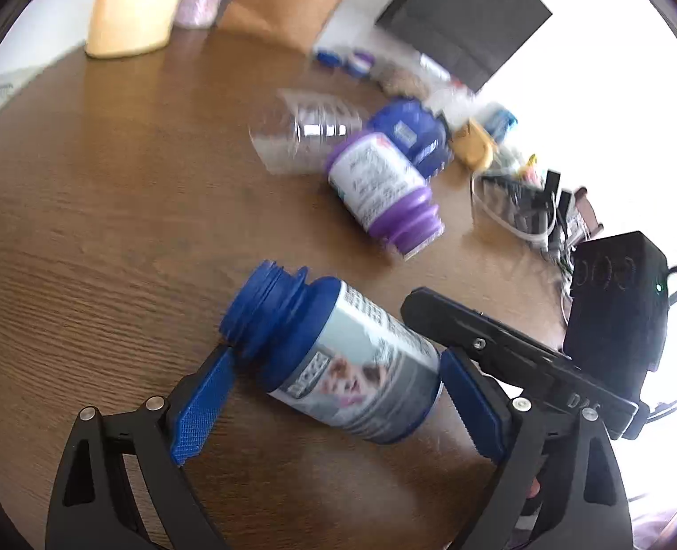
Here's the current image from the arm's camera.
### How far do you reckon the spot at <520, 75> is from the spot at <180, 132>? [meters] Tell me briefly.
Estimated: 0.779 m.

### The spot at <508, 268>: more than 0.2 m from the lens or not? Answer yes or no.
Yes

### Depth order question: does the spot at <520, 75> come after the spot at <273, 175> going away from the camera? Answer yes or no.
Yes

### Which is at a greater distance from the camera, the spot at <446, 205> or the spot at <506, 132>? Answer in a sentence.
The more distant is the spot at <506, 132>.

